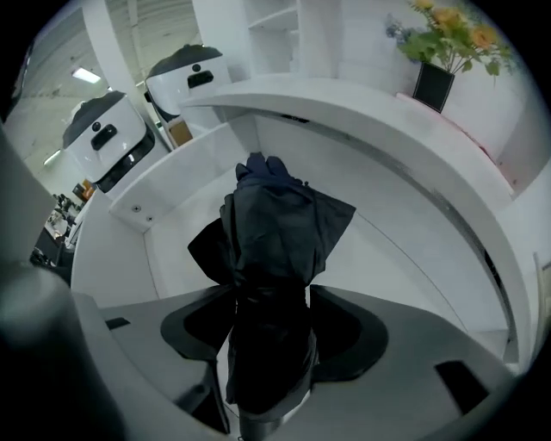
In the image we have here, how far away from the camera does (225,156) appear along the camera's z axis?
21.8 cm

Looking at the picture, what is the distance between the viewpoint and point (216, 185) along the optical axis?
0.712ft

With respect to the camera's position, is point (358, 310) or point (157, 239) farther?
point (157, 239)

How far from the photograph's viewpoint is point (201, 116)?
0.222 metres

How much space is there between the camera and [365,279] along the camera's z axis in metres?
0.139

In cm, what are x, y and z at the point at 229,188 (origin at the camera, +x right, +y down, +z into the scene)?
(-7.7, -5.5, 21.0)

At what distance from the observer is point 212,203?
0.196 m

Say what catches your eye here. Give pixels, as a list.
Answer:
- umbrella (275,224)

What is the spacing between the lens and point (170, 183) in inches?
6.87

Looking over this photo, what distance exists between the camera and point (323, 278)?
14.5 centimetres

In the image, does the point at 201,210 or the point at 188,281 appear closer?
the point at 188,281

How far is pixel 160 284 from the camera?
0.458 feet

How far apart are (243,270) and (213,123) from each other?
270mm

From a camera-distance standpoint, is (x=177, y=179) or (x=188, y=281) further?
(x=177, y=179)

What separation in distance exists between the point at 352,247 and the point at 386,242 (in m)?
0.051

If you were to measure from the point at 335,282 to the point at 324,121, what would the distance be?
0.166m

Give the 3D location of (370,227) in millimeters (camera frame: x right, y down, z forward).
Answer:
(133, 10, 158)

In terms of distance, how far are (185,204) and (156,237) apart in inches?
3.03
